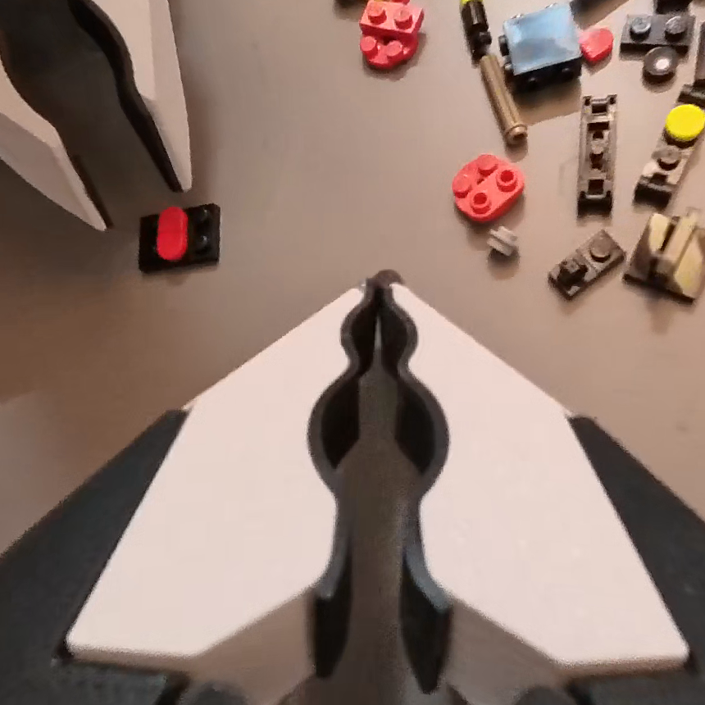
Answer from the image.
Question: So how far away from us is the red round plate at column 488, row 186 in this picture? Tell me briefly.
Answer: Its depth is about 6.2 inches.

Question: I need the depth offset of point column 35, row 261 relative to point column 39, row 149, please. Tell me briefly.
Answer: It's 1.9 inches farther away.

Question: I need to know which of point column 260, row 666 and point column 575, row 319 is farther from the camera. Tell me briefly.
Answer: The farther one is point column 575, row 319.

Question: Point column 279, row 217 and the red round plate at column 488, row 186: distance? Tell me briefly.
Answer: They're about 2.3 inches apart.

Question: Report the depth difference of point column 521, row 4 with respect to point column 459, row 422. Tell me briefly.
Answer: Point column 521, row 4 is 3.1 inches farther back.

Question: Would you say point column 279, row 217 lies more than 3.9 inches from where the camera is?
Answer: Yes

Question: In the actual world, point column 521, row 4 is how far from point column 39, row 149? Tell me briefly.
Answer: That's roughly 5.0 inches.

